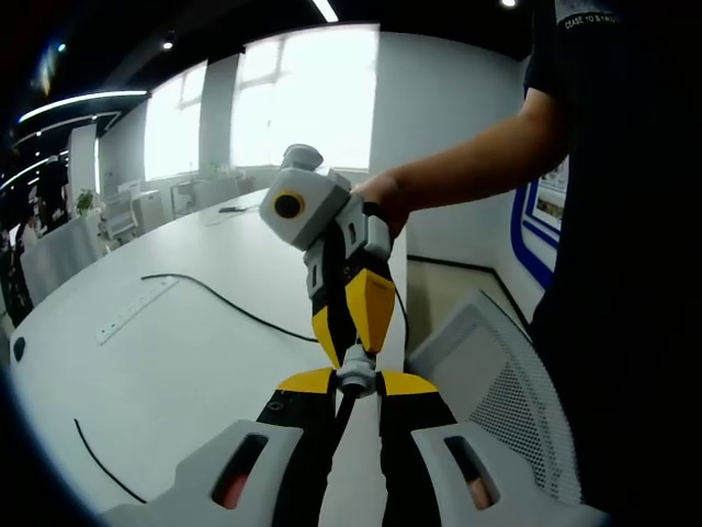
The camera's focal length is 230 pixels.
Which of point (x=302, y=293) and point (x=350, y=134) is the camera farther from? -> point (x=350, y=134)
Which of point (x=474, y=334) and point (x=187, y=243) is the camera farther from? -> point (x=187, y=243)
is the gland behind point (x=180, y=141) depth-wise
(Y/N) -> N
